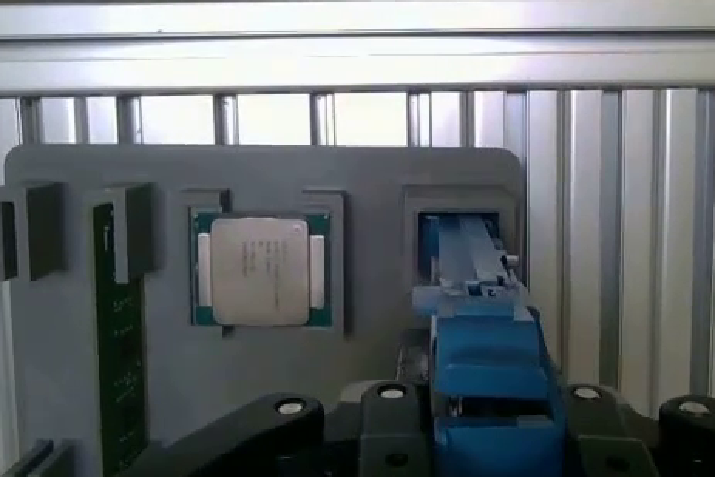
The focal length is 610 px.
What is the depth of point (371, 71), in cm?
24.8
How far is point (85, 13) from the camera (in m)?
0.241
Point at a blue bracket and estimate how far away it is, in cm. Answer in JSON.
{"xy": [501, 420], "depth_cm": 10.5}
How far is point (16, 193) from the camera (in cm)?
22.1
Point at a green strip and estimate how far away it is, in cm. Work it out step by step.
Pixel: (116, 300)
Edge pixels: (98, 341), (143, 339)
Size in pixels = √((143 − 98)² + (341 − 339)²) = 45 px
True size ≈ 1.7 cm
Distance from the camera = focal length × true size ÷ size in pixels = 610 × 1.7 ÷ 45 = 23.0 cm
